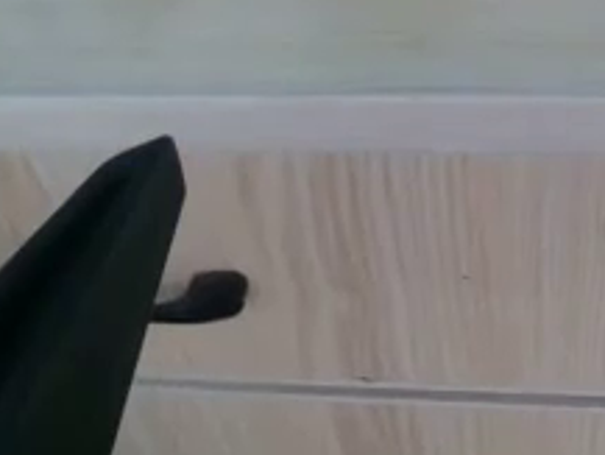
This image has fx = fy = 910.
Need the farther of the surface at x=9, y=135 and the surface at x=411, y=439 from the camera.
The surface at x=411, y=439
Judge whether the surface at x=441, y=57 lies more than 20 centimetres away from the camera. Reply YES or NO.
YES
What's the distance to the surface at x=550, y=291 from the camera position? A rough figure will do.
33 centimetres
Between the surface at x=263, y=121 and the surface at x=302, y=288, what's closest to the camera?
The surface at x=263, y=121
Tell me the distance from the viewpoint to the surface at x=37, y=51. A rough figure will do.
32 centimetres
How long would a straight line from the surface at x=550, y=291 to the surface at x=302, y=288 be? A rough figure will do.
9 centimetres
